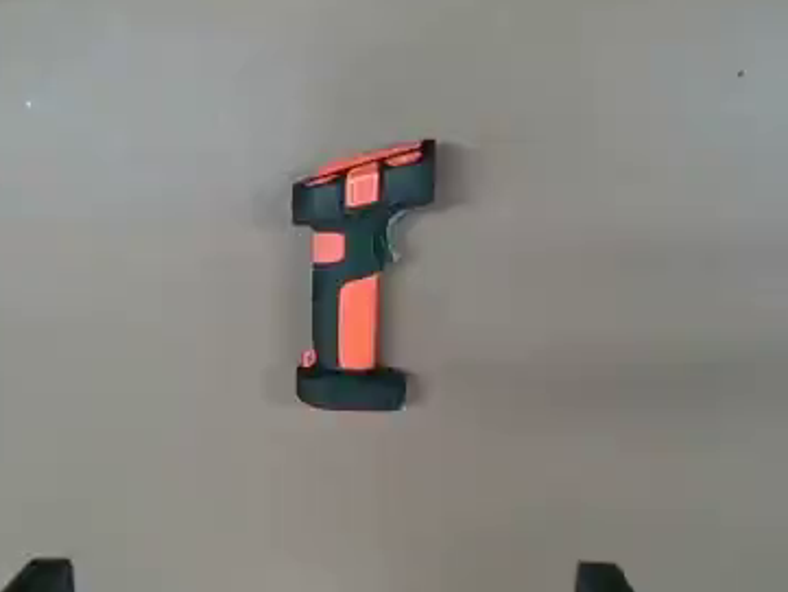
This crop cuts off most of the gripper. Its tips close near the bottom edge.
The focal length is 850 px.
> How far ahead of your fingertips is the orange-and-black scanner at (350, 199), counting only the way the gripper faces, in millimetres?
Approx. 404 mm.
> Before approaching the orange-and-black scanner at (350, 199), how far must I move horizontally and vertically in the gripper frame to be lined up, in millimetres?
14 mm to the left and 65 mm up.
